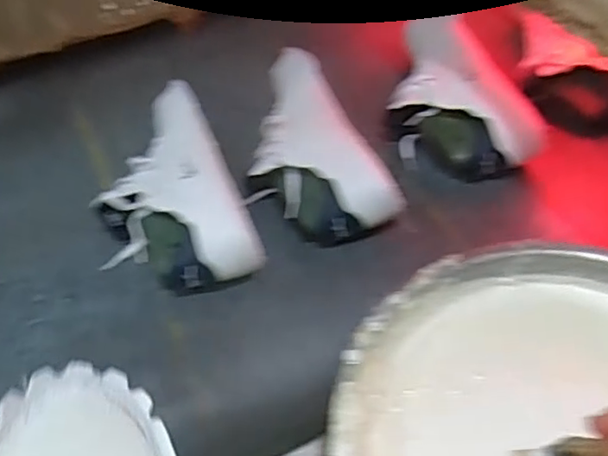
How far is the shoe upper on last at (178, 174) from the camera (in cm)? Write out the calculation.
Edges: (166, 84), (251, 274)
Actual size ≈ 23.4 cm
Size in pixels = √((251 - 166)² + (274 - 84)²) = 208 px
Focal length ≈ 610 px
Distance from the camera = focal length · actual size / size in pixels = 610 · 23.4 / 208 = 68.6 cm
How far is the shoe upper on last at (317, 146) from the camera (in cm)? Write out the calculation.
Edges: (281, 50), (390, 220)
Actual size ≈ 24.0 cm
Size in pixels = √((390 - 281)² + (220 - 50)²) = 202 px
Distance from the camera = focal length · actual size / size in pixels = 610 · 24.0 / 202 = 72.5 cm
